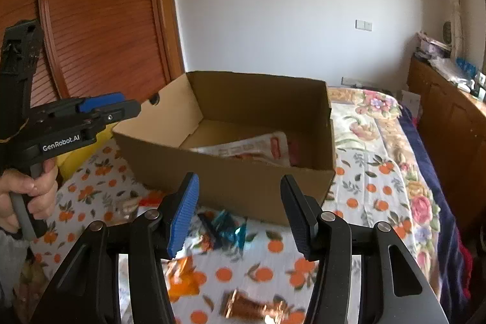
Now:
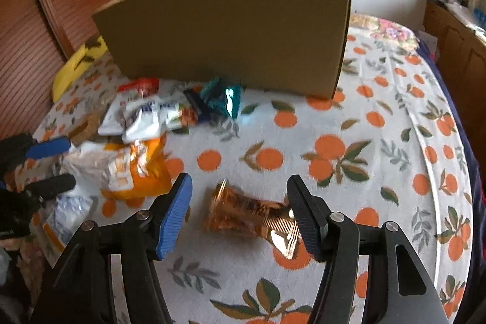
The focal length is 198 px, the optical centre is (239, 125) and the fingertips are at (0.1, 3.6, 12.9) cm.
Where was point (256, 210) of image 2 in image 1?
[257, 307]
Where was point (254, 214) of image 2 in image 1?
[256, 309]
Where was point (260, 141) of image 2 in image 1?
[258, 262]
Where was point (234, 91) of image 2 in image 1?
[241, 230]
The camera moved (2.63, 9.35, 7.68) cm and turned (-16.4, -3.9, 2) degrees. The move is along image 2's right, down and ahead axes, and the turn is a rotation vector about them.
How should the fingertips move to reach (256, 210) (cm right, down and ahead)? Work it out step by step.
Match in image 1: (257, 307)
Lens distortion: too large to triangulate
Depth ≈ 11.3 cm
Right of the camera ≈ 1.0 cm
Down from the camera ≈ 5.2 cm
Offset = (right, down, depth) - fingertips = (1.0, 5.2, 11.3) - (0.1, 3.6, 12.9) = (0.9, 1.6, -1.6) cm
Between the fingers? maybe
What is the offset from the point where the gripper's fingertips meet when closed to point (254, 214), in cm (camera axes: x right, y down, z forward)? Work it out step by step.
Match in image 1: (256, 309)
Lens distortion: too large to triangulate
Depth ≈ 11.2 cm
Right of the camera ≈ 0.9 cm
Down from the camera ≈ 5.4 cm
Offset = (right, down, depth) - fingertips = (0.9, 5.4, 11.2) - (0.1, 3.6, 12.9) = (0.8, 1.8, -1.7) cm
Between the fingers? maybe
